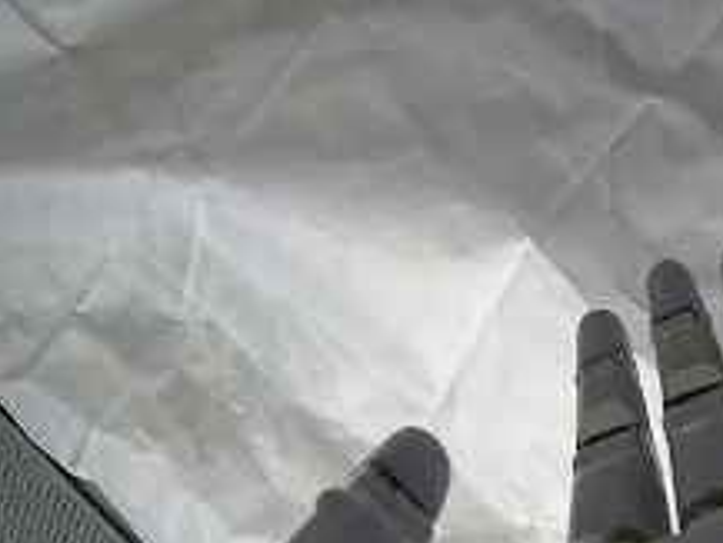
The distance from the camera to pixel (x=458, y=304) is 20.5 inches.
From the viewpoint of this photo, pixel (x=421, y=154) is 20.8 inches away.
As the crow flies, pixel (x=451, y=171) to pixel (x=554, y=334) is 4.9 inches.
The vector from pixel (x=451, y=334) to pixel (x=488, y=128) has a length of 5.4 inches.
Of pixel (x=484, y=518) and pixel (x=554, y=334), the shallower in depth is pixel (x=554, y=334).
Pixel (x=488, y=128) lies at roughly 19.8 inches from the camera.
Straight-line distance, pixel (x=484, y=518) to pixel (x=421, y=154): 10.1 inches.
